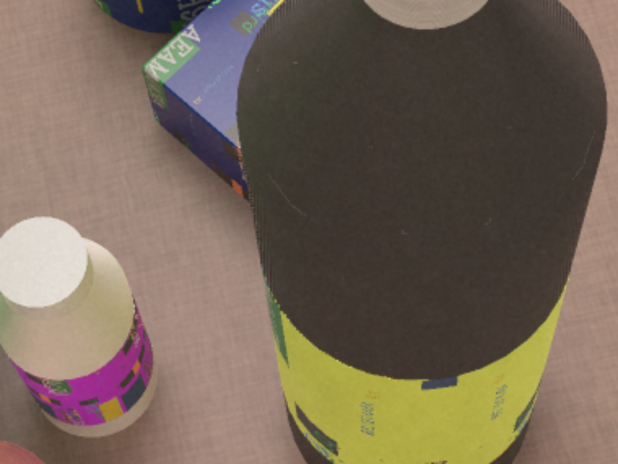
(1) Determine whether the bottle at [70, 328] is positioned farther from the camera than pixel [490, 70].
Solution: yes
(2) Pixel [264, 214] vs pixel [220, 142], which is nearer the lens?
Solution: pixel [264, 214]
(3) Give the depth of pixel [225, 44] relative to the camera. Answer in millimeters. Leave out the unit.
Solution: 633
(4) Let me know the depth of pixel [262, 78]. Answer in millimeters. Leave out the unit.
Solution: 401
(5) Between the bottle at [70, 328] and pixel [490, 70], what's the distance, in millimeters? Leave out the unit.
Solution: 219
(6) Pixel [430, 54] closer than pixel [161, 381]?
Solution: yes
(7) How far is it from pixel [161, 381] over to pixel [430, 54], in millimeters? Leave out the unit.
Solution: 301
